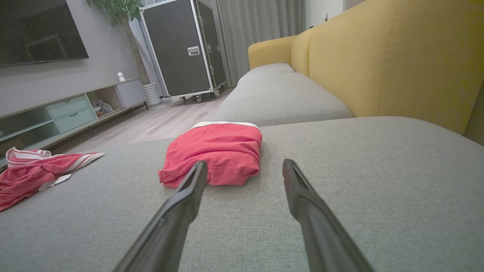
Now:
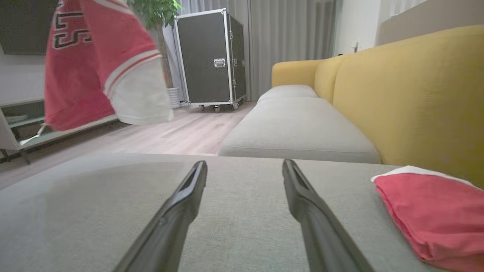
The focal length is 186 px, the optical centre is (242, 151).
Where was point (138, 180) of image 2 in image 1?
[128, 160]
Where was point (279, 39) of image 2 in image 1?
[251, 20]
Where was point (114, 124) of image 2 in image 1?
[95, 129]
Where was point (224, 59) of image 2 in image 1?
[197, 46]
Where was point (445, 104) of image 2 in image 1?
[400, 54]
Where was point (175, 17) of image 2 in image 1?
[140, 9]
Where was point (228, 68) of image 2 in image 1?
[203, 55]
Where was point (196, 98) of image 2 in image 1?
[175, 90]
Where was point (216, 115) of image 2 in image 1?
[198, 105]
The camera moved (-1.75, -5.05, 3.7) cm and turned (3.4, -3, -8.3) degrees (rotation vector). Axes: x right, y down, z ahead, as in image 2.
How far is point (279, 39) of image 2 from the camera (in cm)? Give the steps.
In image 1: (251, 20)
Lens distortion: small
With the camera's turn undone = (251, 20) rotated by (-3.4, 3, 8.3) degrees = (278, 38)
Parallax in x = 278 − 279 = -1 px, too small to triangulate
Depth ≈ 332.1 cm
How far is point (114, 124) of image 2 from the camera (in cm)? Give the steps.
In image 1: (95, 129)
Lens distortion: small
With the camera's turn undone = (95, 129) rotated by (-3.4, 3, 8.3) degrees = (115, 121)
Parallax in y = 121 − 124 = -3 px, too small to triangulate
Depth ≈ 254.2 cm
